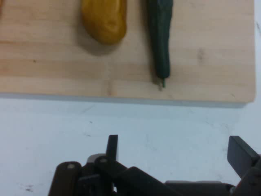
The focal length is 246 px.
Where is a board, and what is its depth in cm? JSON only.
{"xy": [61, 61], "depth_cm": 33.3}
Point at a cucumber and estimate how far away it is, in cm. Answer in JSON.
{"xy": [160, 36], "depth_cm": 30.6}
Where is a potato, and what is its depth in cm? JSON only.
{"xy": [104, 21], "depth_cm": 28.6}
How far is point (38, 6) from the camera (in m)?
0.34
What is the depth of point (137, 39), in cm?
33.2
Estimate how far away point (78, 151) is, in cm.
32.4
